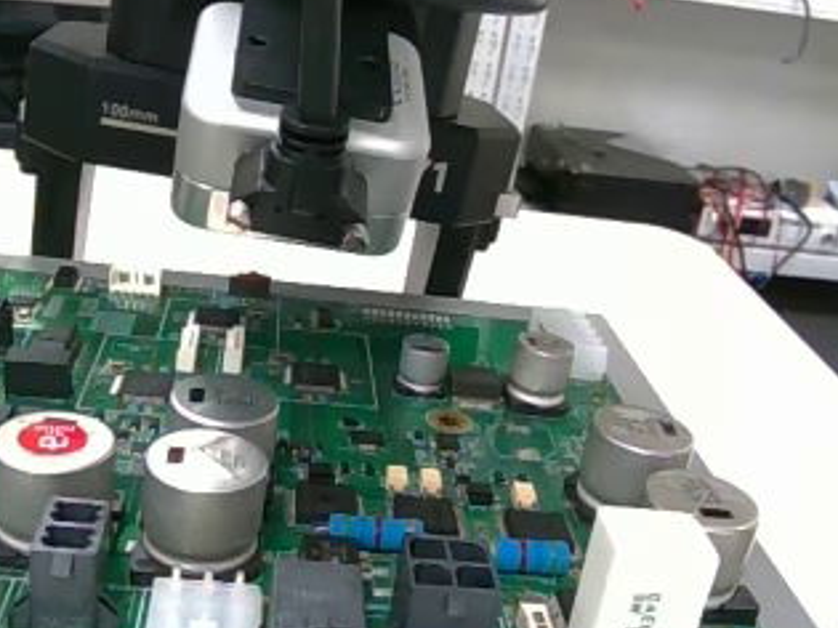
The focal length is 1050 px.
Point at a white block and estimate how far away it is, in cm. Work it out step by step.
Location: (639, 602)
Edges: (579, 594), (698, 624)
Apparent span = √((698 − 579)² + (624 − 594)²) = 123 px
Real span ≈ 1.4 cm
Depth = focal length × real span ÷ apparent span = 1050 × 1.4 ÷ 123 = 12.0 cm
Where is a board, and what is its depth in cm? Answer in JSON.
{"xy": [365, 352], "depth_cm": 23.2}
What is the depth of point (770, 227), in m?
2.548
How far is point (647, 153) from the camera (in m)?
2.754
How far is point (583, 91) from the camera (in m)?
2.688
